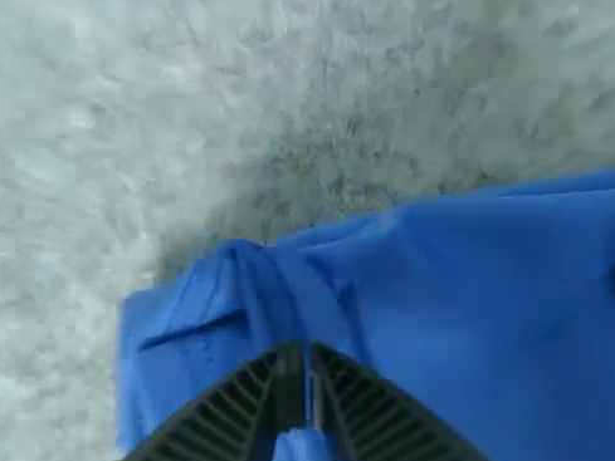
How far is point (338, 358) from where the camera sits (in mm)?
121

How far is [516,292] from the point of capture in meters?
0.138

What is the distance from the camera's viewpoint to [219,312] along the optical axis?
0.138 meters

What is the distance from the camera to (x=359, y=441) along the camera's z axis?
0.095m

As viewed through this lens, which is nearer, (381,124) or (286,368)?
(286,368)

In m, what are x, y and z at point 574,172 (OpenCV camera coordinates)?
(0.076, -0.016, 0.159)

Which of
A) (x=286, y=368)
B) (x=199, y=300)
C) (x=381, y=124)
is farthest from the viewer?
(x=381, y=124)

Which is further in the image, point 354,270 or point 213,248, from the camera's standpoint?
point 213,248

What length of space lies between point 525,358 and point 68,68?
15.0 centimetres

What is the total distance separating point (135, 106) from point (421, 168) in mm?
85

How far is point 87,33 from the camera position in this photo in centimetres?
17.0

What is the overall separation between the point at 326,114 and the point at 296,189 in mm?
23

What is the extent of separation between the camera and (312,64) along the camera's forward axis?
6.49 inches

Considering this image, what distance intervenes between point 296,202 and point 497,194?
0.187 feet

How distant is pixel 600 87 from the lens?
0.158m

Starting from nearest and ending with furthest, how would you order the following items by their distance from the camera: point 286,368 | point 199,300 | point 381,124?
1. point 286,368
2. point 199,300
3. point 381,124

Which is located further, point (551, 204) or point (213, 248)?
point (213, 248)

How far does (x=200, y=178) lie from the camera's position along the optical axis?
16.9 cm

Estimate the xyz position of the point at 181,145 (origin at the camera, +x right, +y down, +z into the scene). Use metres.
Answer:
(-0.036, -0.025, 0.169)

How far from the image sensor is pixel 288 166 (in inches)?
6.55

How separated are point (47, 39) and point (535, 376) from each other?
0.164 metres

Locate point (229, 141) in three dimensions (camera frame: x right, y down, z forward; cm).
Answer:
(-2.3, -2.6, 16.8)
